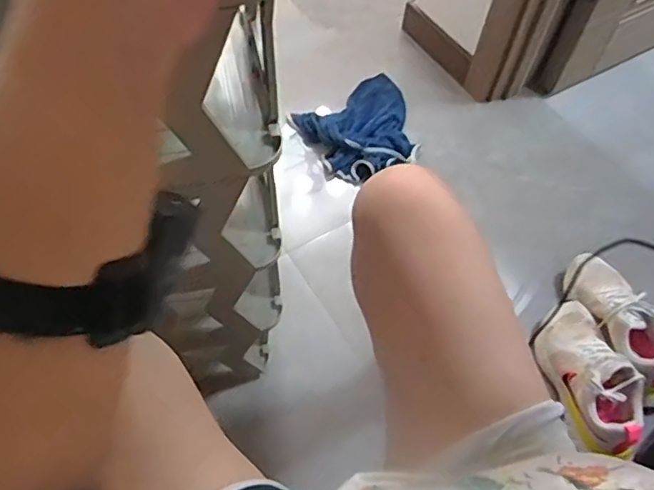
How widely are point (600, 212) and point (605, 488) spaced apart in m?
0.90

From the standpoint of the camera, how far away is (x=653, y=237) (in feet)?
3.60

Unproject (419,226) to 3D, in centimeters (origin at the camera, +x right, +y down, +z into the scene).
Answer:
(8.5, -1.7, 53.0)

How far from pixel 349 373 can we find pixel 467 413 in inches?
18.52

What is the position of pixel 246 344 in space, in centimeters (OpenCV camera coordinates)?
(-11.0, 13.7, 77.6)

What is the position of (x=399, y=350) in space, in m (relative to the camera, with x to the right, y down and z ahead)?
(0.068, 0.099, 0.536)

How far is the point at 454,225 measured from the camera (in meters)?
0.53

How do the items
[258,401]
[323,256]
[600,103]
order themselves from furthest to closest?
[600,103] → [323,256] → [258,401]

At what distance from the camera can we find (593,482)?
0.34m

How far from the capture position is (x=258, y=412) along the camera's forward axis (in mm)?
888

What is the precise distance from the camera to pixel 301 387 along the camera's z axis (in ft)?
3.06

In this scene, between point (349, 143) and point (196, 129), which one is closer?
point (196, 129)

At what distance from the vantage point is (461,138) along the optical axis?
1.18m

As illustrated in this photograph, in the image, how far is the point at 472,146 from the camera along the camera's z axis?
1.17m

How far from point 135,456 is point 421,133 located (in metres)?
0.92

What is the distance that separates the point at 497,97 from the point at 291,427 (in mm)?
876

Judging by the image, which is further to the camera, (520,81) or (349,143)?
(520,81)

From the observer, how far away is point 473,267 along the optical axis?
20.73 inches

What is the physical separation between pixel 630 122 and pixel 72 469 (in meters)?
1.29

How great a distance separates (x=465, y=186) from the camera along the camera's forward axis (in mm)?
1168

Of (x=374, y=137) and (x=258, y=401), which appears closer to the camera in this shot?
(x=258, y=401)

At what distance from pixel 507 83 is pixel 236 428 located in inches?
37.26

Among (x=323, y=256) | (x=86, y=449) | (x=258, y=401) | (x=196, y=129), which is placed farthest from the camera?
(x=323, y=256)
